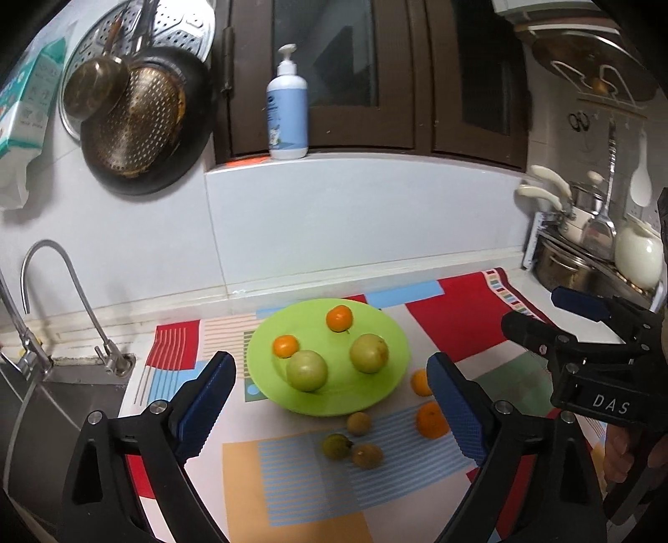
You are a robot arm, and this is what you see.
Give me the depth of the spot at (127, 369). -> The depth is 31.9 cm.
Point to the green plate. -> (393, 334)
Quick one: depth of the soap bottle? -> Depth: 30.5 cm.
